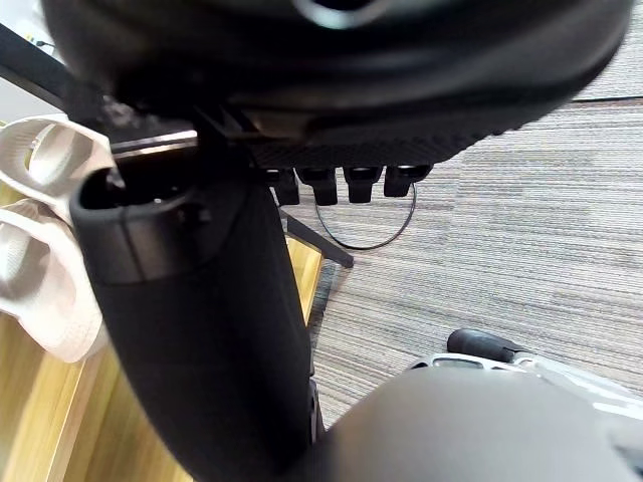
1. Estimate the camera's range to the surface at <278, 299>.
6.4 cm from the camera.
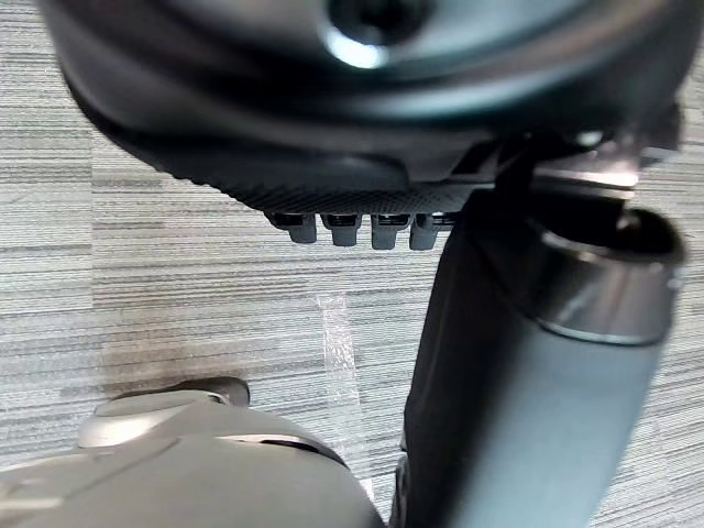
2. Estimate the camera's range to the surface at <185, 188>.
52.3 cm from the camera.
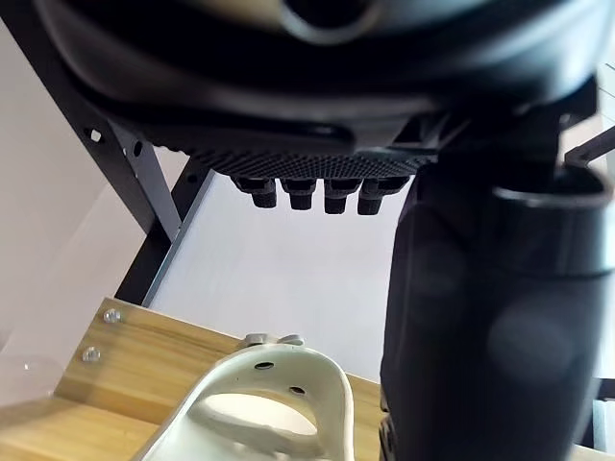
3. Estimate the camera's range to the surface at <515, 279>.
4.7 cm from the camera.
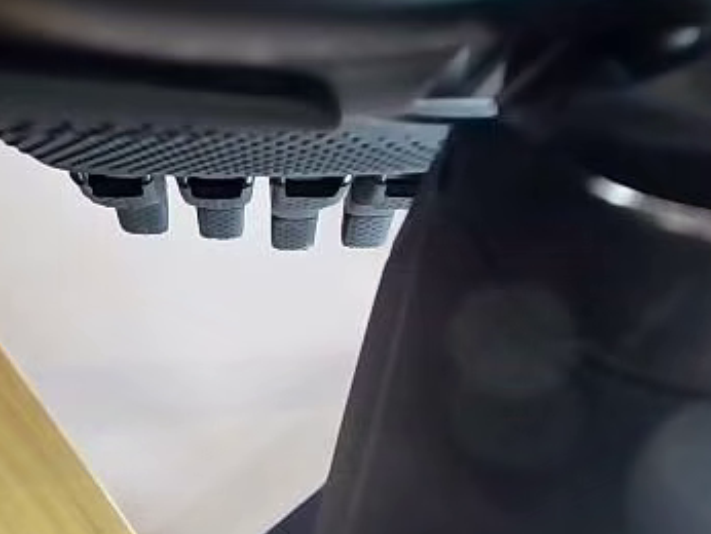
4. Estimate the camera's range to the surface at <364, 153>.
7.9 cm from the camera.
